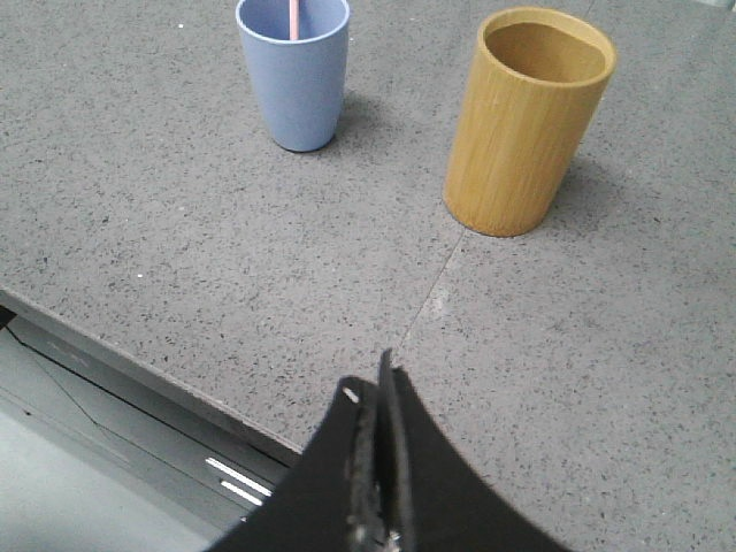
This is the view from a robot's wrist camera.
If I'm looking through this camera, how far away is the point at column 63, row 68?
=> About 518 mm.
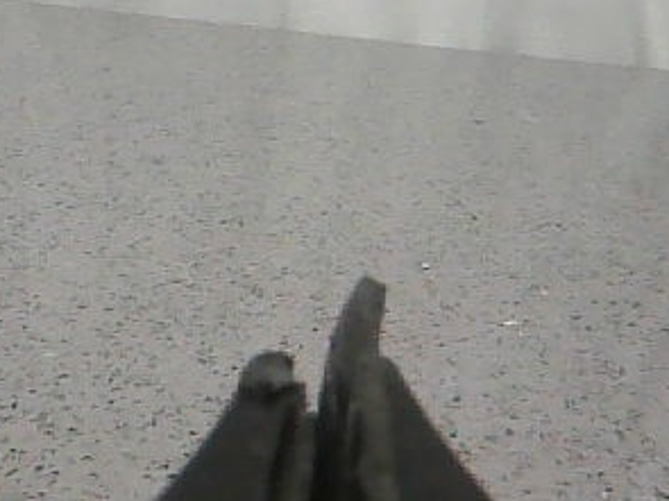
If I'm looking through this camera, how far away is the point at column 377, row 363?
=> About 110 mm.
